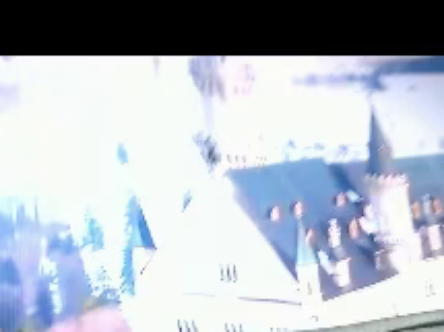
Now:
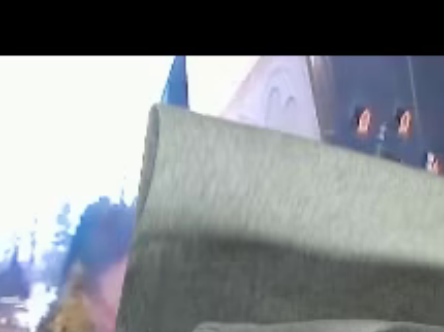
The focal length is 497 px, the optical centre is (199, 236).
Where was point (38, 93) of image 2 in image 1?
[100, 187]
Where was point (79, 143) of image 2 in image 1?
[124, 210]
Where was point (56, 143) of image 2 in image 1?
[112, 212]
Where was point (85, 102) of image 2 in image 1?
[125, 188]
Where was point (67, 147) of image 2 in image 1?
[118, 213]
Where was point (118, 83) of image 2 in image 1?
[142, 176]
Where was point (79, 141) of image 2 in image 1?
[124, 209]
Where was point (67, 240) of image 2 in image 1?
[123, 265]
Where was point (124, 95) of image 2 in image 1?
[146, 182]
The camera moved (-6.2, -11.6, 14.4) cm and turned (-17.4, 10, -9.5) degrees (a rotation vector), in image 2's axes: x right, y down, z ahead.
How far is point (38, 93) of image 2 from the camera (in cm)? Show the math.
In image 1: (100, 187)
Lens distortion: small
With the camera's turn undone = (100, 187) rotated by (17.4, -10, 9.5) degrees = (17, -9)
Parallax in y = -9 - 93 = -102 px
Pixels from centre = -9 - 236 = -245 px
Depth = (focal length * move down - pixels from centre * move ahead) / parallax = (497 * (-11.6) - (-245) * 14.4) / (-102) = (-5765.2 - (-3528)) / (-102) = -2237.2 / (-102) = 21.9 cm
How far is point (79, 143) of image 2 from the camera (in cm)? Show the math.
In image 1: (124, 210)
Lens distortion: small
With the camera's turn undone = (124, 210) rotated by (17.4, -10, 9.5) degrees = (42, 25)
Parallax in y = 25 - 143 = -118 px
Pixels from centre = 25 - 236 = -211 px
Depth = (focal length * move down - pixels from centre * move ahead) / parallax = (497 * (-11.6) - (-211) * 14.4) / (-118) = (-5765.2 - (-3038.4)) / (-118) = -2726.8 / (-118) = 23.1 cm
